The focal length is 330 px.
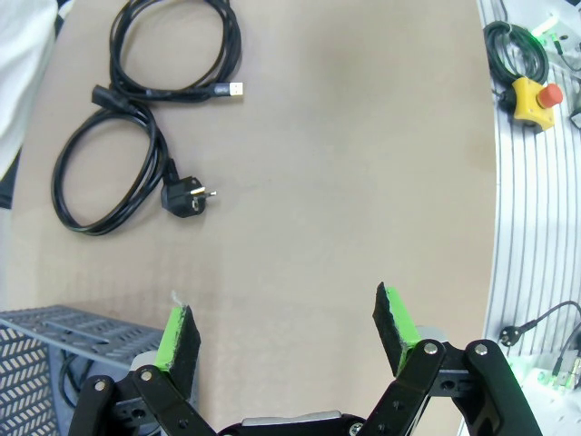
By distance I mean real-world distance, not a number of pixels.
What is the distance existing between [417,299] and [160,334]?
10.35 inches

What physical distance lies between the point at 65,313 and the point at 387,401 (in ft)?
1.118

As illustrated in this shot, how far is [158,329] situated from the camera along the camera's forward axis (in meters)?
0.312

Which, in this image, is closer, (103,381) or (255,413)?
(103,381)

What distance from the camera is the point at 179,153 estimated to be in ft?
1.070

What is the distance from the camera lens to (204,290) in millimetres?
317

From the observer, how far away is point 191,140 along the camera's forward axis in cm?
32.7

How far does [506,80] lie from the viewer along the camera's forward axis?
0.474m

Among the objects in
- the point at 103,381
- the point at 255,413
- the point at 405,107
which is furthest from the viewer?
the point at 405,107

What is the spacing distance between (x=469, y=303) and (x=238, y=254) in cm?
25.4

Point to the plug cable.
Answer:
(98, 178)

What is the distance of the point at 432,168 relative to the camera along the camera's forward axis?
1.072 ft

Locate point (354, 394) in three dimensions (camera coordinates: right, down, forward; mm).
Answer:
(65, 180, 310)

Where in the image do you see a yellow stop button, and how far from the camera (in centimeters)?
[531,99], 42.8 centimeters

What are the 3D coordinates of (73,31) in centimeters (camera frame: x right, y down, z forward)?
(-31.2, -27.3, 33.7)

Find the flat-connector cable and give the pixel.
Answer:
(177, 47)

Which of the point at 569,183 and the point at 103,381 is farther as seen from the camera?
the point at 569,183

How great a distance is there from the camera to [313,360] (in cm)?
31.3

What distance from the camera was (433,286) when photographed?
31.9 centimetres

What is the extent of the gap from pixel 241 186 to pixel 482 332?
1.013 feet
